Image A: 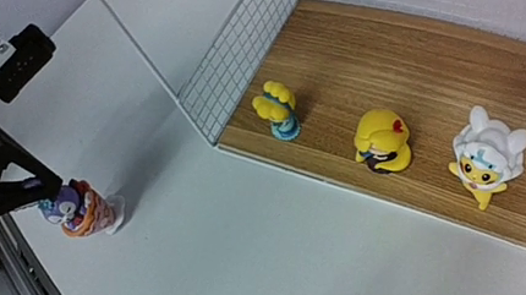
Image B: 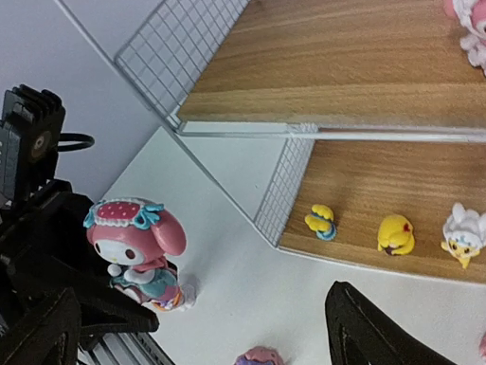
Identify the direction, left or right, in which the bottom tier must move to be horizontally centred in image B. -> left
